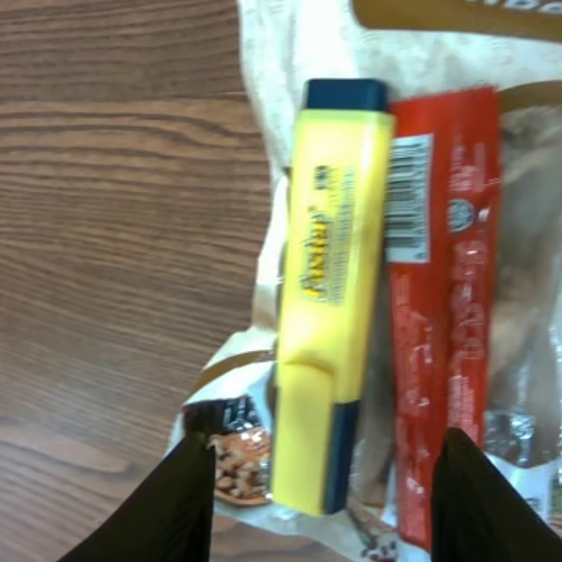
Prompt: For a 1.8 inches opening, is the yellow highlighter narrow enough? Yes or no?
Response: Yes

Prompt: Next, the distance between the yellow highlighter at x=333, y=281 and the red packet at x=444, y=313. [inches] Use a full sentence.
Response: The red packet lies at a distance from the yellow highlighter of about 1.2 inches.

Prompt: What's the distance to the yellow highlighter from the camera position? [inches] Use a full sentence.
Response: The yellow highlighter appears at a camera distance of 5.3 inches.

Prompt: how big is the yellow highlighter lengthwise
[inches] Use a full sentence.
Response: The span of the yellow highlighter along its longest direction is 4.7 inches.

